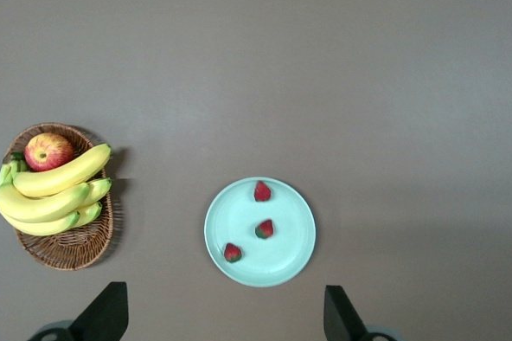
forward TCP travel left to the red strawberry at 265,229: 43.4 centimeters
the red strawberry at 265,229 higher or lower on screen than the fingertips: higher
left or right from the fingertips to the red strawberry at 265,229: right
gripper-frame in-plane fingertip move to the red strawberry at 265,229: 4.1 centimeters to the right; 6.9 centimeters down
